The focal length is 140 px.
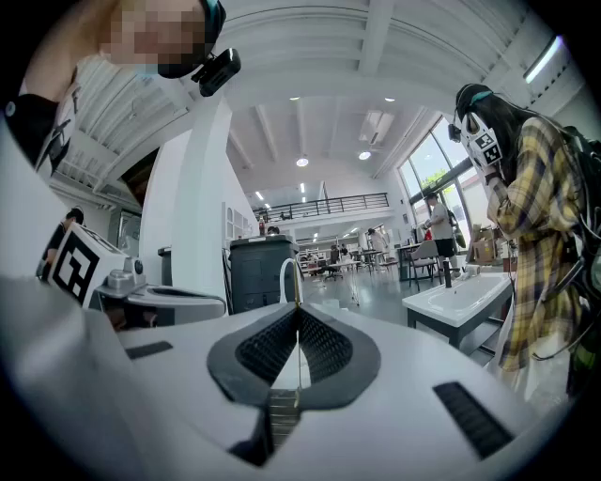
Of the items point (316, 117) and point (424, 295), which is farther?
point (316, 117)

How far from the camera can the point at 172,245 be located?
64.5 cm

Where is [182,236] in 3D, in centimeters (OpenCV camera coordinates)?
(-64.6, 0.0, 65.0)

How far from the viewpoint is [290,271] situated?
1.066 m

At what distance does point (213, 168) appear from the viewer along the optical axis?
0.833 meters

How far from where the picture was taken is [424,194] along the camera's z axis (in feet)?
13.430

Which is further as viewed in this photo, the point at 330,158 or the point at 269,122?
the point at 330,158

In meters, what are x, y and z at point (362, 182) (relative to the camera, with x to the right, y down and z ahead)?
(2.879, -2.492, 6.067)

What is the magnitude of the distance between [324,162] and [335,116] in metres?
2.335

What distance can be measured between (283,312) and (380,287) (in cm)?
309.7

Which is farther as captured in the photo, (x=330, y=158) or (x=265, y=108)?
(x=330, y=158)

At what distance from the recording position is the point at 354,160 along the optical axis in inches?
235.41

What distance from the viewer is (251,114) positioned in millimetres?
3612

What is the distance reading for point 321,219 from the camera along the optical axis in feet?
19.657

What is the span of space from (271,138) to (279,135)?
303 millimetres

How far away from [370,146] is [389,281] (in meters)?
5.295

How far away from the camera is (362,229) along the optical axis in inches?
246.63

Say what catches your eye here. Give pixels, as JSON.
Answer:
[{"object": "spoon", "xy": [299, 357]}]
